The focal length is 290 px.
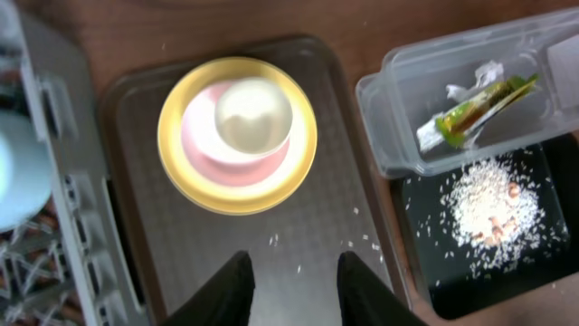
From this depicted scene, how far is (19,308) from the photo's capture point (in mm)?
305

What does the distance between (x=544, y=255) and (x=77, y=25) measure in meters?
0.691

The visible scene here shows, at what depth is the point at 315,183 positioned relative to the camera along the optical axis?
1.234ft

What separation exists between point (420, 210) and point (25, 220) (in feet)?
1.530

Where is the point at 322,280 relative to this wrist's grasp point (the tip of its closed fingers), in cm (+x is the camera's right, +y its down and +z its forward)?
(4.0, 11.3, 27.3)

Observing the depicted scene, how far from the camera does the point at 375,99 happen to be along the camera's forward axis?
392 mm

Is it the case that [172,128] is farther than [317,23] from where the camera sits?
No

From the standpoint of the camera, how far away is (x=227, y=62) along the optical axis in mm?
352

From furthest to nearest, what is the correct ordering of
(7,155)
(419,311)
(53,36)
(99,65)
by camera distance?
(419,311) > (99,65) > (53,36) > (7,155)

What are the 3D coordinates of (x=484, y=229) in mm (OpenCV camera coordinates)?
(265, 91, 401)

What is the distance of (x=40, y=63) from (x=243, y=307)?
1.020 feet

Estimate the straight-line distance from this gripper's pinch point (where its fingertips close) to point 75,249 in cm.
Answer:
23.5

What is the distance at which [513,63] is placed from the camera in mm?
427

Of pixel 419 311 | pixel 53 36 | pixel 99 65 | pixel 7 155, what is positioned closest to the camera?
pixel 7 155

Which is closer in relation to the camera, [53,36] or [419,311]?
[53,36]

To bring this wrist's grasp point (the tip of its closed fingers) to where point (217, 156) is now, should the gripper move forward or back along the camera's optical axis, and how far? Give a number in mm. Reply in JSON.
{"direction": "forward", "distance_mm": 239}

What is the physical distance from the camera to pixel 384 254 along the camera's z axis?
0.381 m

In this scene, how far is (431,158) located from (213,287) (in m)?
0.378

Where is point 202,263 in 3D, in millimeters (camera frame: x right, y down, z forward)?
(-107, 118, 348)

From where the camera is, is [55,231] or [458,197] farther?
[458,197]

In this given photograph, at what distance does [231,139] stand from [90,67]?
219 millimetres

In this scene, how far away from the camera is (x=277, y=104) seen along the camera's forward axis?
11.16 inches

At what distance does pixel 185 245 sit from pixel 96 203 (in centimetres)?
10.6

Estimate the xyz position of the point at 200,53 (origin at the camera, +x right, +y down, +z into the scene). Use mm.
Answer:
(-115, -138, 368)

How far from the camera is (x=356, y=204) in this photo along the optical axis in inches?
15.03

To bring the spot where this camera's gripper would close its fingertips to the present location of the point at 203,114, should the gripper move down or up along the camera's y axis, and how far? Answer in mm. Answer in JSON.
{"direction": "up", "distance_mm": 87}

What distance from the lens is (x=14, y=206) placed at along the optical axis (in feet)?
0.858
